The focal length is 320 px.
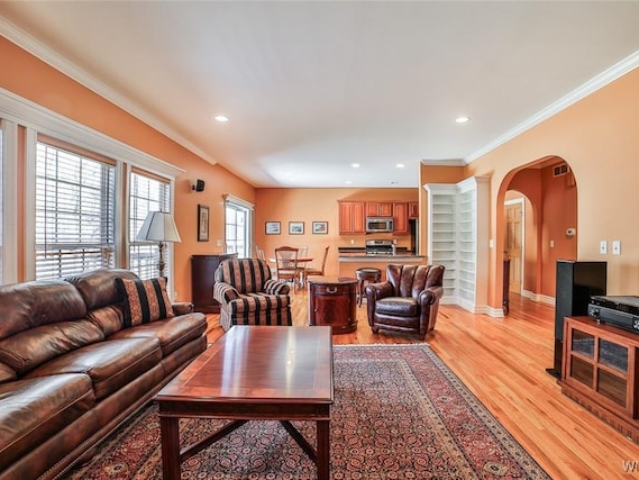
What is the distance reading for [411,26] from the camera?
204 cm

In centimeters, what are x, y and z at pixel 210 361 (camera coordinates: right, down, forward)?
(-63, 71, 187)

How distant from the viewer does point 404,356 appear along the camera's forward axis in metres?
3.11

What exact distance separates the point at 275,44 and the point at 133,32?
95 cm

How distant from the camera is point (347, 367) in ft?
9.40

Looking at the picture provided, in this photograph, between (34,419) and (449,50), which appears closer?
(34,419)

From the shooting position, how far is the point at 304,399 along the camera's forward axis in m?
1.41

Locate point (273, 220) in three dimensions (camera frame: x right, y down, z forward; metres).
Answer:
(-1.25, -0.52, 8.73)

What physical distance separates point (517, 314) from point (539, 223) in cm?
213

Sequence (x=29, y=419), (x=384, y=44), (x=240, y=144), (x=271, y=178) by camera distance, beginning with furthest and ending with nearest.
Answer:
(x=271, y=178), (x=240, y=144), (x=384, y=44), (x=29, y=419)

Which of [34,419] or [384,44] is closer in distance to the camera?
[34,419]

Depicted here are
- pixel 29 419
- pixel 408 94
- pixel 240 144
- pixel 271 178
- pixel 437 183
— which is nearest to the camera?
pixel 29 419

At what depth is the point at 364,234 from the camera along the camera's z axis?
863 cm

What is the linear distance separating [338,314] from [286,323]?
25.9 inches

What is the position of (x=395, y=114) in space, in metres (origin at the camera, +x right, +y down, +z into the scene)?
(0.86, -1.41, 3.52)

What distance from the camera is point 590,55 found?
235 centimetres

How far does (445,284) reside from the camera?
18.7 feet

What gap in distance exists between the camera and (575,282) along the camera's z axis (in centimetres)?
251

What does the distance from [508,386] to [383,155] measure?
3.91 metres

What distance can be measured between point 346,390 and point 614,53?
10.7 ft

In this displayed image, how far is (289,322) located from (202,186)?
9.03 feet

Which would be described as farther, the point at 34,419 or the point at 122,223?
the point at 122,223

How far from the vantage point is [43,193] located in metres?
2.59
